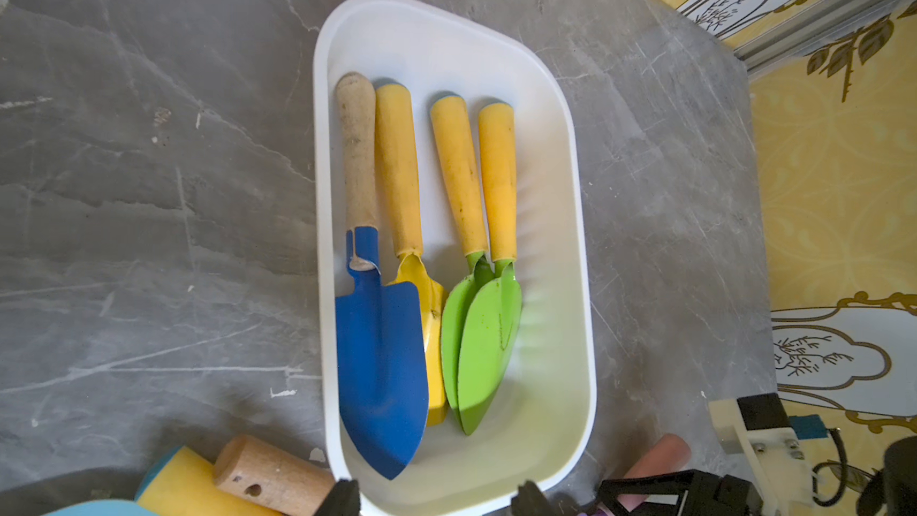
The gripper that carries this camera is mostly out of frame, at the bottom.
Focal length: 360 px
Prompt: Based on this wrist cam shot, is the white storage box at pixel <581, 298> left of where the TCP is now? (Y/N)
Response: N

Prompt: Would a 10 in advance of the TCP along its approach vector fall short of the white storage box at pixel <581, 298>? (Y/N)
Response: N

